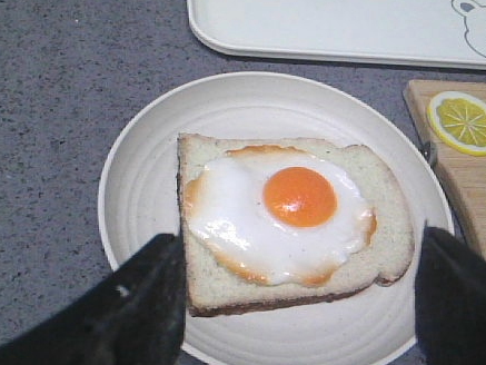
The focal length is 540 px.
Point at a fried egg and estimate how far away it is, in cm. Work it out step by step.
Position in the image: (279, 213)
Endpoints: (224, 154), (333, 272)
Size in the image = √((333 - 224)² + (272 - 154)²) = 161 px
Physical size ≈ 9.0 cm
Depth = focal length · physical size / size in the image = 540 · 9.0 / 161 = 30.2 cm
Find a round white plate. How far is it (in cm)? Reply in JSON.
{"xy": [321, 343], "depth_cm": 27.9}
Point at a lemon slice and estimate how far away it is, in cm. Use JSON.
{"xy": [462, 120], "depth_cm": 39.4}
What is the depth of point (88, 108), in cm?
34.4
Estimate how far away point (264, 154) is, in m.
0.323
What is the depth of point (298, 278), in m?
0.281
